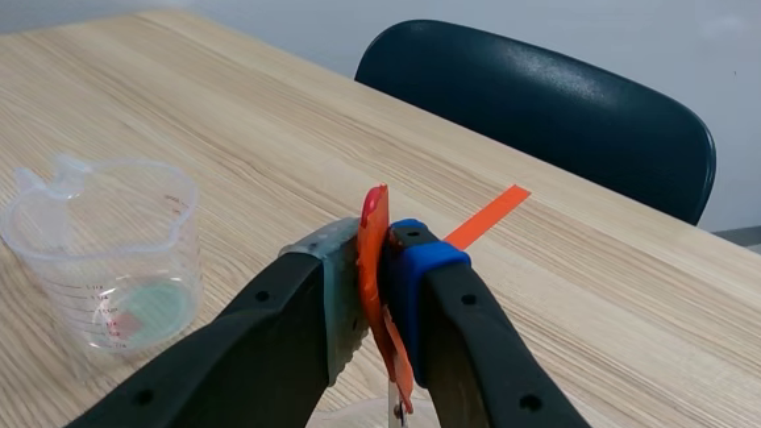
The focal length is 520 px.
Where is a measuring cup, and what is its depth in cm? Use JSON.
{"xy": [103, 233], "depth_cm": 34.7}
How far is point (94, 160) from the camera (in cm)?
46.5
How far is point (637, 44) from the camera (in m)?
1.08
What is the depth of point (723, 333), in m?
0.37
